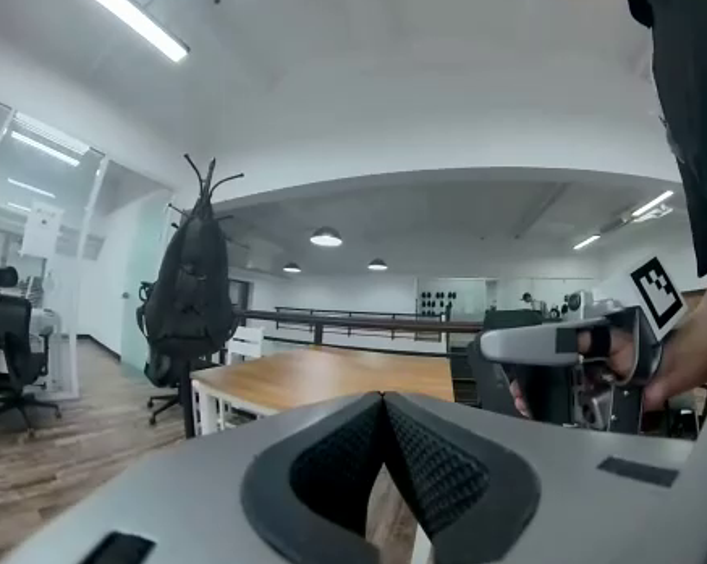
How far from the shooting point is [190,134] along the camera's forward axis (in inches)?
106.79

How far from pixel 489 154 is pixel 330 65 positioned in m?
2.086

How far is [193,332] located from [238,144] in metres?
2.784

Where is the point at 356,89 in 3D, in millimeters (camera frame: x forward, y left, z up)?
(2122, 12, 1993)

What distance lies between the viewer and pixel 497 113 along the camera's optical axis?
1.652 m

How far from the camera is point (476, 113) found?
5.628 feet

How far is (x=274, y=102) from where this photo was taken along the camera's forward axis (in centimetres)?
250.9

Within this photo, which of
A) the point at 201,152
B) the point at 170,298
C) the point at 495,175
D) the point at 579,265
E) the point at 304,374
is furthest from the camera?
the point at 579,265

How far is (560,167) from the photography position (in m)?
1.454

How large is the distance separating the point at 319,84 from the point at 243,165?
1.262 metres

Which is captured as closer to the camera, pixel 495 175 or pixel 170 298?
pixel 170 298

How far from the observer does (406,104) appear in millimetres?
1934

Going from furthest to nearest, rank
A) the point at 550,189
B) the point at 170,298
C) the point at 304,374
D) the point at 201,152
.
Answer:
the point at 550,189, the point at 201,152, the point at 304,374, the point at 170,298

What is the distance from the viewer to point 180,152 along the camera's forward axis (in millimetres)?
2638

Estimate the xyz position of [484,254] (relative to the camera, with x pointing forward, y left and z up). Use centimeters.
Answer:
(677.6, -400.0, 83.6)

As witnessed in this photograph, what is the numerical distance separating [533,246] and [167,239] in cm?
868.0

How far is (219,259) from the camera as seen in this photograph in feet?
2.825

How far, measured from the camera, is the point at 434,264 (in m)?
7.173

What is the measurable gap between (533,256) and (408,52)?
6.871 meters

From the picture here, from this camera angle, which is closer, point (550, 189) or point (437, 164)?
point (437, 164)

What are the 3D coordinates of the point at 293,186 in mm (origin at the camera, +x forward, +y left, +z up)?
(2236, 587, 910)

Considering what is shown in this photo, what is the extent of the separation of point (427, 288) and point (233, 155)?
619.3 cm

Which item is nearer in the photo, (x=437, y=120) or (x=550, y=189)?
(x=437, y=120)
